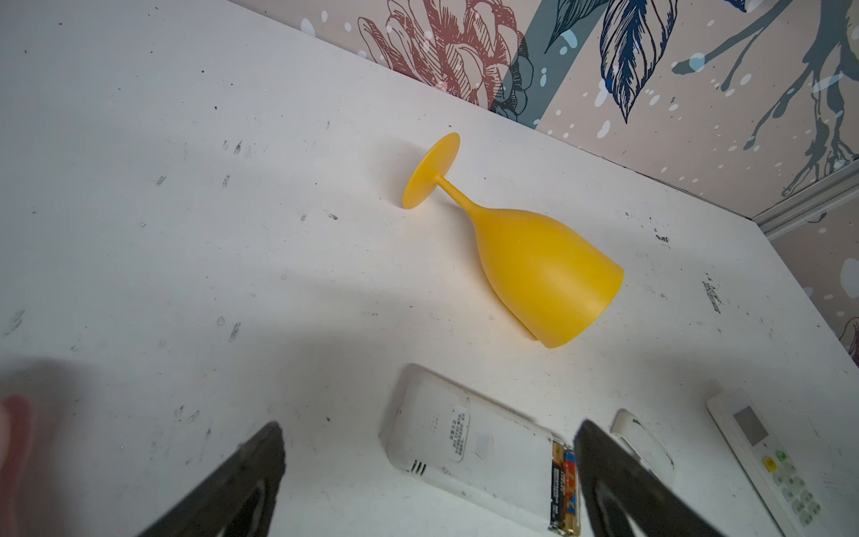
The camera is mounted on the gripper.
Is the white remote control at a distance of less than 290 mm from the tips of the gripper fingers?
no
